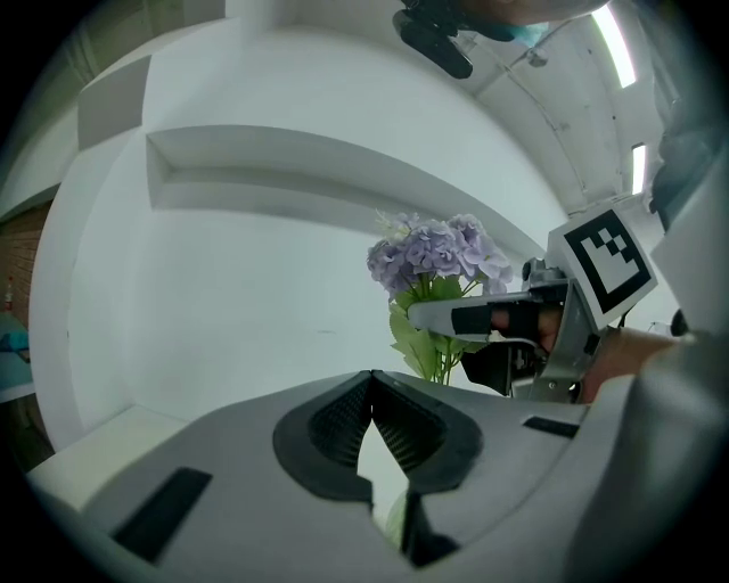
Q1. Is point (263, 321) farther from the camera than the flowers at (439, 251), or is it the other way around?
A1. Point (263, 321) lies farther out.

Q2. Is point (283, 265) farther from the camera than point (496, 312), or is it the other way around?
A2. Point (283, 265) lies farther out.

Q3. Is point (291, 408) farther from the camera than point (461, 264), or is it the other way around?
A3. Point (461, 264) lies farther out.

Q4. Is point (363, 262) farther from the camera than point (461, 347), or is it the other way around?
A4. Point (363, 262) lies farther out.

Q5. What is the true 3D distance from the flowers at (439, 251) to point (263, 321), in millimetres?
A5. Best guess: 340 mm.

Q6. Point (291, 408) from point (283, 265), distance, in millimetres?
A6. The distance is about 324 mm.

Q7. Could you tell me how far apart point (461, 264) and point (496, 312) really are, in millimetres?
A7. approx 48 mm

